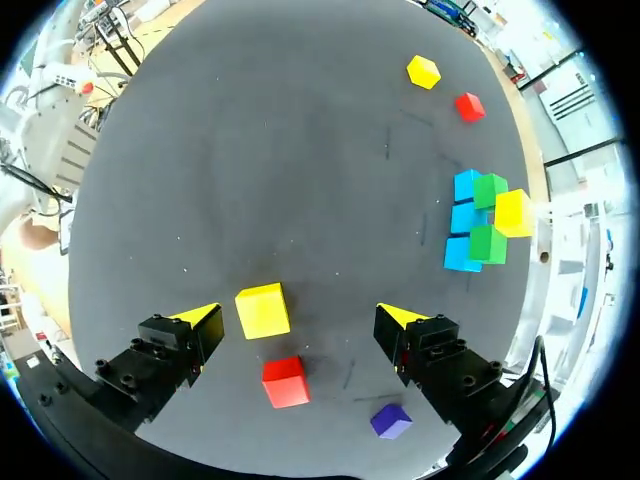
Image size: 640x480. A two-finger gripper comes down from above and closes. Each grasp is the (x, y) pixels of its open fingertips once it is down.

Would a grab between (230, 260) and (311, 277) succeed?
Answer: No

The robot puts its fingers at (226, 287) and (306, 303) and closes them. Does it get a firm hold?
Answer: Yes

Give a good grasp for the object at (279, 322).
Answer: [[232, 310], [300, 298]]

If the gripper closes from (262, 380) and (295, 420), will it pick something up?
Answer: No

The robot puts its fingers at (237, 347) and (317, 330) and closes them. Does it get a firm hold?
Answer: No

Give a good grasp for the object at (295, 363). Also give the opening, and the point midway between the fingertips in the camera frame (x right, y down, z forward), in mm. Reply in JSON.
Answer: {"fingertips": [[256, 381], [316, 369]], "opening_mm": 52, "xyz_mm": [-17, 118, 144]}

